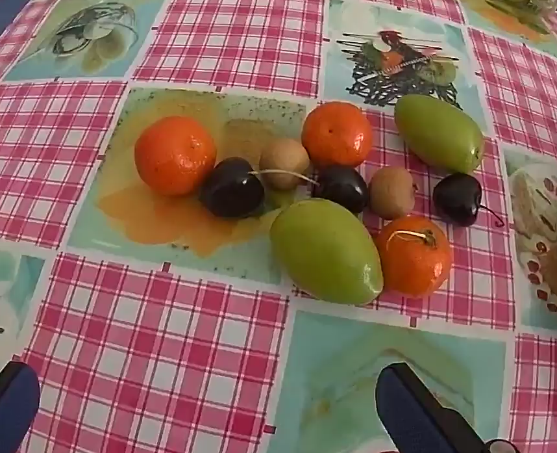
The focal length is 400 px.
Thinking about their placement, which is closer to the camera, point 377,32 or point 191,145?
point 191,145

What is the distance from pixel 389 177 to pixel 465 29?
0.673 ft

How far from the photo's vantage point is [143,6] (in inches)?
11.16

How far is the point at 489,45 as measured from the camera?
11.06 inches

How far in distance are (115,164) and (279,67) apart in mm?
124

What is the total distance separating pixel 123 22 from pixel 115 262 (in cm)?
20.9

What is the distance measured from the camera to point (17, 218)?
0.644 feet

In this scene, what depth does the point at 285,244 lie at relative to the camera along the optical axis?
0.556ft

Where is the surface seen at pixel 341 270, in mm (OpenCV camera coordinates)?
(26, 18, 163)

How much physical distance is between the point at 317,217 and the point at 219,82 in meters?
0.13

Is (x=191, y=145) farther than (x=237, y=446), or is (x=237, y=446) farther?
(x=191, y=145)

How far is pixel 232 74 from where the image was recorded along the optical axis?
0.812 feet

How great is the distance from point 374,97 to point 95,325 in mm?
211

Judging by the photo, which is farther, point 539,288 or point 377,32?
point 377,32

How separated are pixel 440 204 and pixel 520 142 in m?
0.10

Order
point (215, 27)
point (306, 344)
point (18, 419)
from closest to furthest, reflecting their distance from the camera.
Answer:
point (18, 419)
point (306, 344)
point (215, 27)

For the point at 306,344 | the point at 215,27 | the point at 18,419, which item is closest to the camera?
the point at 18,419

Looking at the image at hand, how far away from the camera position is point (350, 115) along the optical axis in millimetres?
197

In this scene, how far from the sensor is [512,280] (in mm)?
193

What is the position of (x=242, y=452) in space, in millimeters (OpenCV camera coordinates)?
(-12, 97, 152)

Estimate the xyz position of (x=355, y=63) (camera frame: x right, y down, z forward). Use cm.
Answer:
(5.7, -11.2, 25.8)

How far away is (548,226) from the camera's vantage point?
0.21m

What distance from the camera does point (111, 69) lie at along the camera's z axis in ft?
0.82
